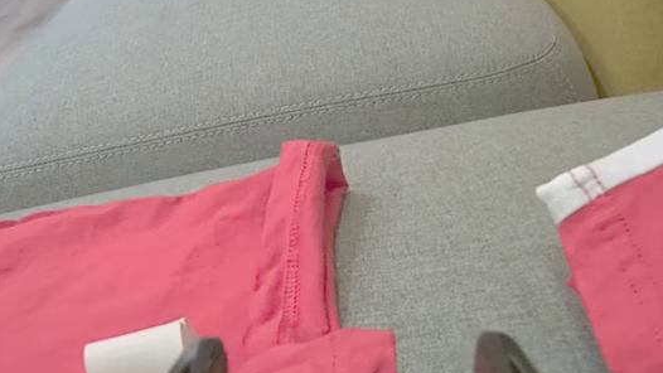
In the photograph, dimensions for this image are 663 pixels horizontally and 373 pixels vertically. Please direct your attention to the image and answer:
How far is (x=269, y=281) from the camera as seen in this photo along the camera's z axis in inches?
8.30

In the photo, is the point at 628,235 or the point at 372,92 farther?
the point at 372,92

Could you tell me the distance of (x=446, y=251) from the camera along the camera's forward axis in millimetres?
223

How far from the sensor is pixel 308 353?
16.3 cm

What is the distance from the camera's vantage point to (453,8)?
0.522 m

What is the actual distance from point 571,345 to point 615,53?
370 mm

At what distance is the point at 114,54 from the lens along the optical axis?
0.559 meters

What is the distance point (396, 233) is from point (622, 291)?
9.9 cm

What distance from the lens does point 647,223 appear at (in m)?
0.165

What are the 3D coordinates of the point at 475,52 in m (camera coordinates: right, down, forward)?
(0.105, -0.095, 0.473)

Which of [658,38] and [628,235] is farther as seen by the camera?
[658,38]

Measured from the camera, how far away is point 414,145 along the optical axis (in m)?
0.319

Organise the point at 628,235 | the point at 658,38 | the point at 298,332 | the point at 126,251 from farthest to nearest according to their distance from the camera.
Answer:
the point at 658,38 → the point at 126,251 → the point at 298,332 → the point at 628,235

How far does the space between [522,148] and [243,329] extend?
16.1 cm

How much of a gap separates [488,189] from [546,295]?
2.83 inches

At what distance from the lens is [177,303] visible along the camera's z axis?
0.218 metres

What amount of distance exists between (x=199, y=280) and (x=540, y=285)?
12.0cm

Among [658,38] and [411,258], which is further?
[658,38]

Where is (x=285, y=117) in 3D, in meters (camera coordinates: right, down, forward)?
(-0.033, -0.048, 0.466)

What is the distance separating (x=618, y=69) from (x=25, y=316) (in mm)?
438

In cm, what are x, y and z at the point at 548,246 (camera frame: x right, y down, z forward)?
(7.6, 2.1, 21.6)

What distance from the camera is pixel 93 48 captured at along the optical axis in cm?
58.2

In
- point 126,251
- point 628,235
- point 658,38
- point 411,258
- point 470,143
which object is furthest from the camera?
point 658,38
